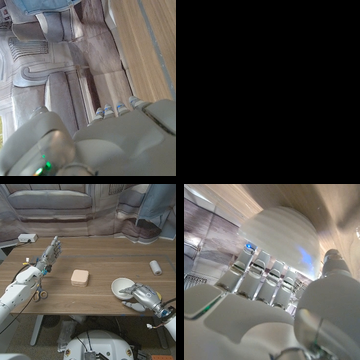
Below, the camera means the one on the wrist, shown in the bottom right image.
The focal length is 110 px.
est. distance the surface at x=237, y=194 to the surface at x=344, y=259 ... 9.8 inches
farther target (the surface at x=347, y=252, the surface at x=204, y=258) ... the surface at x=204, y=258
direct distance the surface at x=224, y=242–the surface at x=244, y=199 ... 19.8 inches
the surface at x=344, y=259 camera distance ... 8.3 inches
